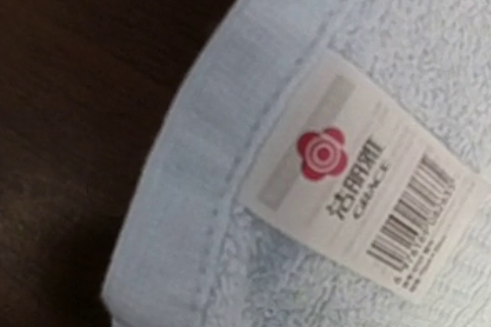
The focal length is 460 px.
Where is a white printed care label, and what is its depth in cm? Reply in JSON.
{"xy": [349, 177], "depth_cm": 7.9}
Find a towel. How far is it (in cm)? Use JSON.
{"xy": [417, 90], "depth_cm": 7.9}
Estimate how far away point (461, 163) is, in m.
0.08
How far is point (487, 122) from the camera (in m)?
0.08
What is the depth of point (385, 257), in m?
0.08
